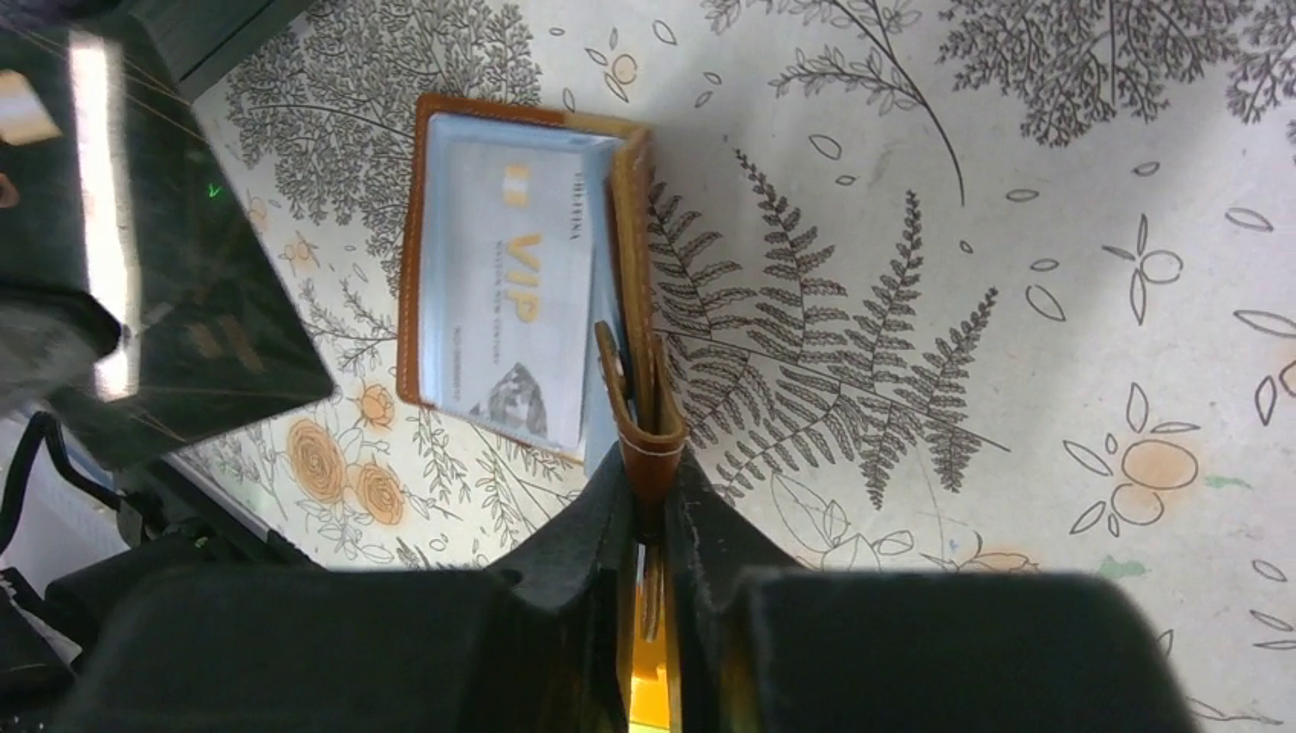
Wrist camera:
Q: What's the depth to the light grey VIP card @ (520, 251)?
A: 19.3 cm.
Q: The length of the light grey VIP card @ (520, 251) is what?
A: 8.7 cm.
